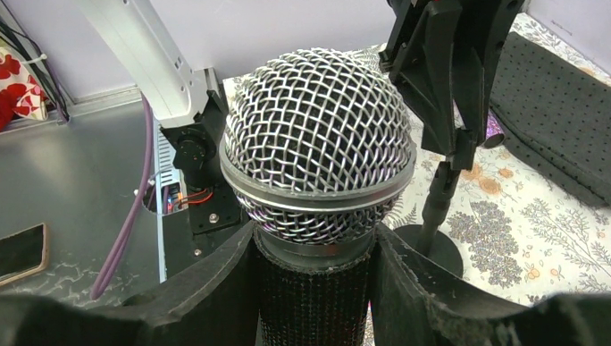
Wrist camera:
Q: Depth estimate for the spot at pixel [297, 291], please.
A) 18.6 centimeters B) 10.8 centimeters
A: B
Q: What is the distance between the camera and the spot at pixel [512, 59]?
A) 46.9 centimeters B) 72.0 centimeters C) 110.7 centimeters
A: B
Q: Could you tell me how far apart the spot at pixel [297, 291] and the spot at pixel [560, 297] really are?
A) 8.0 centimeters B) 4.8 centimeters
A: A
Q: need distance the spot at pixel [512, 59] to the spot at pixel [567, 2]
A) 21.1 centimeters B) 10.0 centimeters
A: A
Q: Which object lies further away from the lens, the spot at pixel [560, 297] or the spot at pixel [567, 2]?
A) the spot at pixel [567, 2] B) the spot at pixel [560, 297]
A: A
Q: depth from camera for the spot at pixel [259, 133]
A) 18.2 centimeters B) 37.8 centimeters C) 8.7 centimeters D) 78.5 centimeters
A: C
Q: How far are the spot at pixel [13, 147] and the spot at pixel [259, 133] from each other?
A) 177.7 centimeters B) 81.8 centimeters
A: B
